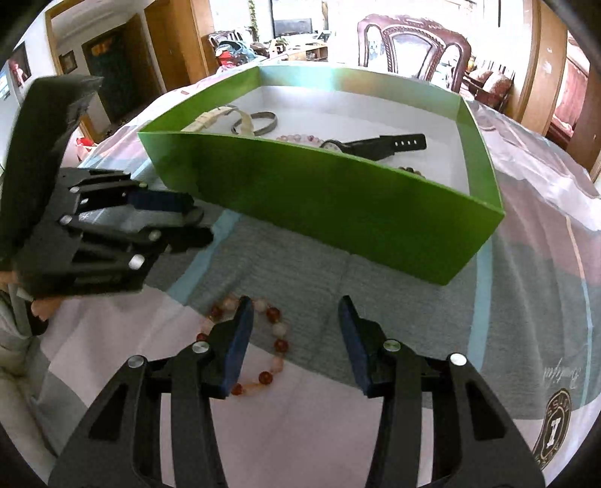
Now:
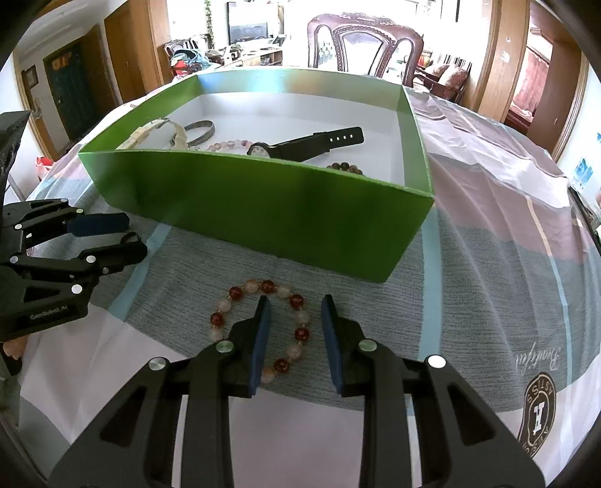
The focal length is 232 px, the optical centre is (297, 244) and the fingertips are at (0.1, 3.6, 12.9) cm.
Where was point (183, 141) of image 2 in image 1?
[249, 130]
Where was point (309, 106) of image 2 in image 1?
[369, 107]
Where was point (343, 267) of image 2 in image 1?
[411, 268]
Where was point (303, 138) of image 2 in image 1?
[372, 139]
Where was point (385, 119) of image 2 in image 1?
[444, 128]
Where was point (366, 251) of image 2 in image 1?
[437, 256]
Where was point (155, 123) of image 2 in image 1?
[222, 110]
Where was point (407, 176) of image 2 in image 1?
[472, 187]
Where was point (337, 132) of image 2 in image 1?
[403, 137]
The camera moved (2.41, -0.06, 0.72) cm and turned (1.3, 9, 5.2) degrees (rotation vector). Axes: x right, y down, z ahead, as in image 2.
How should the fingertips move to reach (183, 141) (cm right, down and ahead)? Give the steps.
Same point in image 1: (249, 130)
Lens distortion: too large to triangulate
Depth by eye ≈ 19.8 cm
Right of the camera ≈ -11.6 cm
Down from the camera ≈ -10.4 cm
Offset = (right, down, depth) − fingertips = (-11.6, -10.4, 19.8) − (0.1, 3.6, 12.9) = (-11.7, -14.0, 6.9) cm
Between the fingers? no
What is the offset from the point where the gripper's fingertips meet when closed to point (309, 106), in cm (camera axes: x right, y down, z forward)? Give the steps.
Same point in image 1: (369, 107)
Lens distortion: too large to triangulate
Depth by eye ≈ 24.4 cm
Right of the camera ≈ 1.5 cm
Down from the camera ≈ -16.6 cm
Offset = (right, down, depth) − fingertips = (1.5, -16.6, 24.4) − (0.1, 3.6, 12.9) = (1.4, -20.2, 11.5) cm
Between the fingers? no
